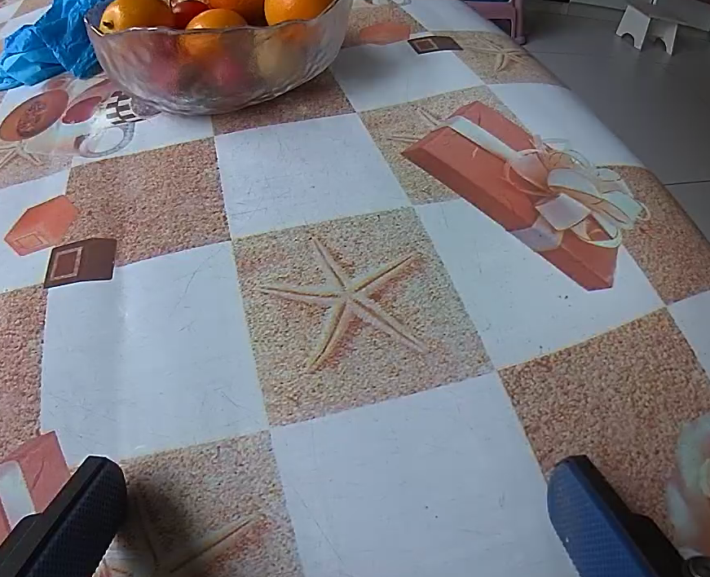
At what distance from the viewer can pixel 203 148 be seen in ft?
0.633

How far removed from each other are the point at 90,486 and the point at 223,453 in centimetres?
3.5

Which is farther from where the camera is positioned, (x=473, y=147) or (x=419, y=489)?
(x=473, y=147)

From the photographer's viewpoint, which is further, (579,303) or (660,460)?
(579,303)

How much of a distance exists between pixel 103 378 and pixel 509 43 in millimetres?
267

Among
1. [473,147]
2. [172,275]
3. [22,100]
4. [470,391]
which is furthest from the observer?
[22,100]

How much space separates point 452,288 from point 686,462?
87 millimetres

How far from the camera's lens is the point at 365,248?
0.157m

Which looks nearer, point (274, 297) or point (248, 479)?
point (248, 479)

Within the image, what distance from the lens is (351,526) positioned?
104 millimetres

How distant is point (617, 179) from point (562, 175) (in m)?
0.025

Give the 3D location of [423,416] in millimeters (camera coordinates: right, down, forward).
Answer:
(17, 32, 122)

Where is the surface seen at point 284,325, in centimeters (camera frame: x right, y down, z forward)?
(-1.9, 1.0, 13.8)

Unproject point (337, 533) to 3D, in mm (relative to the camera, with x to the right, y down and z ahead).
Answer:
(-4, 55, 103)

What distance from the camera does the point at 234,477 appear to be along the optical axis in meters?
0.111

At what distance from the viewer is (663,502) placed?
10.4cm

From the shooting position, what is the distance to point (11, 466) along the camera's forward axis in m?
0.105

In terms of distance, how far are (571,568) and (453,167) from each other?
14.2cm

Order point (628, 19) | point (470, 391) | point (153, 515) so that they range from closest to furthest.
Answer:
point (153, 515), point (470, 391), point (628, 19)

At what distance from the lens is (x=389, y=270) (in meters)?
0.152

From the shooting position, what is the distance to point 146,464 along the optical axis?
0.111 m

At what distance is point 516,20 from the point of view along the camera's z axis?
1.521m

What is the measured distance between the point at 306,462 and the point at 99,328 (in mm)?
74
